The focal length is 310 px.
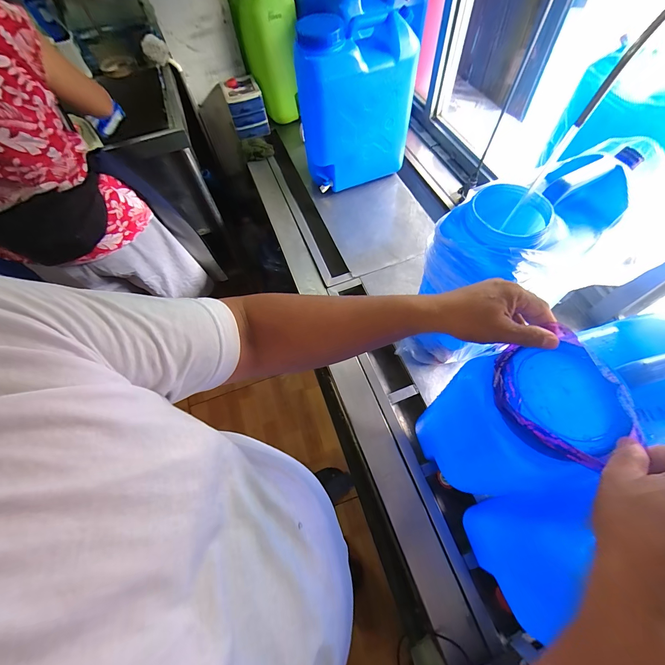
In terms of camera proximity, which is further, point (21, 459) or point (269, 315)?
point (269, 315)

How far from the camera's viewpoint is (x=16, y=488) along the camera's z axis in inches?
5.57

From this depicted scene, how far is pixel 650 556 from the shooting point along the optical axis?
0.192 meters

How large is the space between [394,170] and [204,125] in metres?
0.785

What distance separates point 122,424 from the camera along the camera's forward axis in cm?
19.2

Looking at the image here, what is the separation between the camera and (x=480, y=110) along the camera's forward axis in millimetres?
1282

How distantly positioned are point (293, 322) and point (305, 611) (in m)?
0.255

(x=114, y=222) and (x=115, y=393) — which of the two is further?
(x=114, y=222)

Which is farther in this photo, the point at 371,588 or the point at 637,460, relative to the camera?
the point at 371,588

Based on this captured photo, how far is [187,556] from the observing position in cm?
19.5

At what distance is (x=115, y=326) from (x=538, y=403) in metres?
0.380

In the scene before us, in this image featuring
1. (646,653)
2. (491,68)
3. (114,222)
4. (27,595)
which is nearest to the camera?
(27,595)

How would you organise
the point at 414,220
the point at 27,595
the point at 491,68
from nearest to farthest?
the point at 27,595 < the point at 414,220 < the point at 491,68

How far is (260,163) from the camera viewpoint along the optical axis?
1184 millimetres

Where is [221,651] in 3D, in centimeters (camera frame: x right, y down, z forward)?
(-6.7, 19.2, 18.4)

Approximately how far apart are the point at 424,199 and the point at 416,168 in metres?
0.127

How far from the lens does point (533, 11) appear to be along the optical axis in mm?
1044

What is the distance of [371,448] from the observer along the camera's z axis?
1.192 meters

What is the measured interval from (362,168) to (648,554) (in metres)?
1.042

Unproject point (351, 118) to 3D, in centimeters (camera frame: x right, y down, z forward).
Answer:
(5.3, -61.1, 87.0)

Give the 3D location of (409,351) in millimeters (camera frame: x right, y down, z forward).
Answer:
(195, 49, 777)

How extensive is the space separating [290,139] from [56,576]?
132.7cm

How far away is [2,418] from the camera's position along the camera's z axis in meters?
0.148
